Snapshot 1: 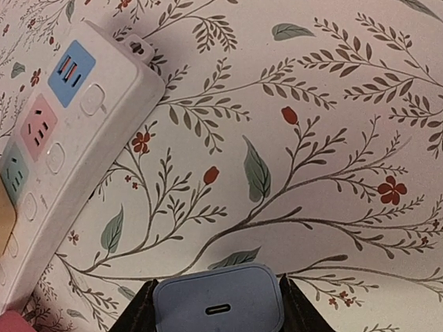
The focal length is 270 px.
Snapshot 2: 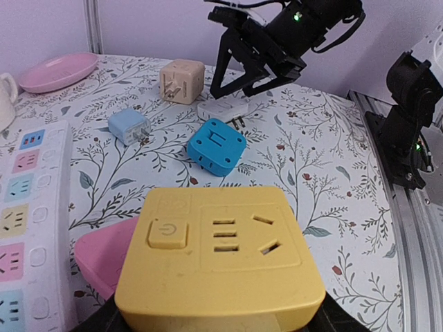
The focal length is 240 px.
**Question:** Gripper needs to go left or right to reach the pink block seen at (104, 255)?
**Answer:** left

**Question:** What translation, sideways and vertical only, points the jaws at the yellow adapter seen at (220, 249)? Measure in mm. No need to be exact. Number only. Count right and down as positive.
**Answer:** 0, -32

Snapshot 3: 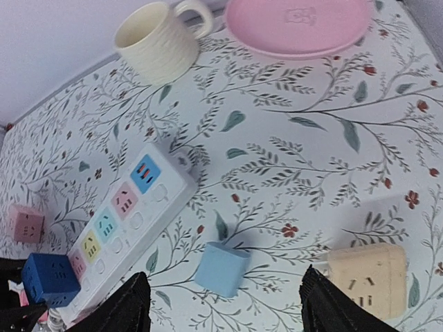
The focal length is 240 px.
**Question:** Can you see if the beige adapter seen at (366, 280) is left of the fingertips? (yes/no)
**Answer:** No.

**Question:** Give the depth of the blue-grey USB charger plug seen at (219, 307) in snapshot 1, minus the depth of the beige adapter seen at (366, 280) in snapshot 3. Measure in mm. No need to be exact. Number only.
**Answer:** -52

